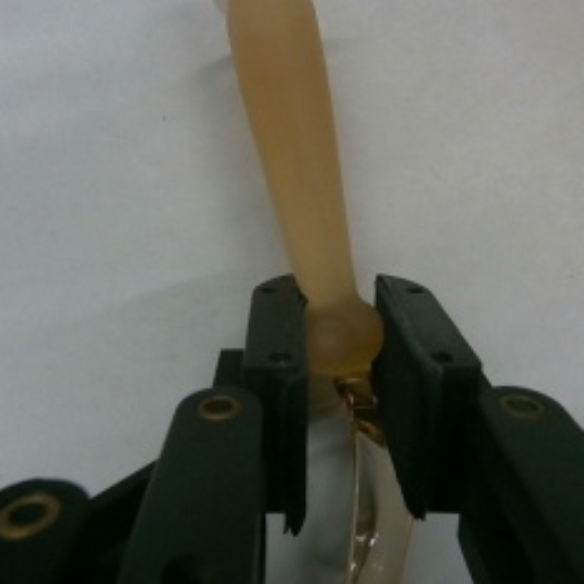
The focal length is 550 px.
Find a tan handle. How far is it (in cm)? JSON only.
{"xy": [271, 26], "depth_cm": 8.6}
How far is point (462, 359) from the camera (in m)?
0.072
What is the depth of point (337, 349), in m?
0.083
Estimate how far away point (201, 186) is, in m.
0.119
